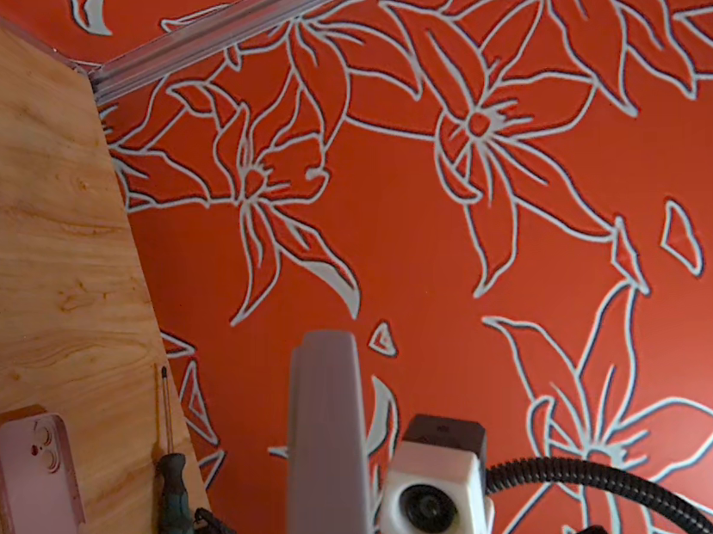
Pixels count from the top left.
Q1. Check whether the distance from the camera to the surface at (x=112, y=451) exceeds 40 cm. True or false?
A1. true

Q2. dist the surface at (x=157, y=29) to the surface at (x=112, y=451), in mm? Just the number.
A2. 502

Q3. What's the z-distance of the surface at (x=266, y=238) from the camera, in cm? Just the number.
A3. 77.0

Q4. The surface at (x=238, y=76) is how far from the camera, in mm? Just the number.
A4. 781

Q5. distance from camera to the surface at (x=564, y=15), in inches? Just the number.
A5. 28.8

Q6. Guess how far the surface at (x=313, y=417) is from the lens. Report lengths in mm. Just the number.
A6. 87

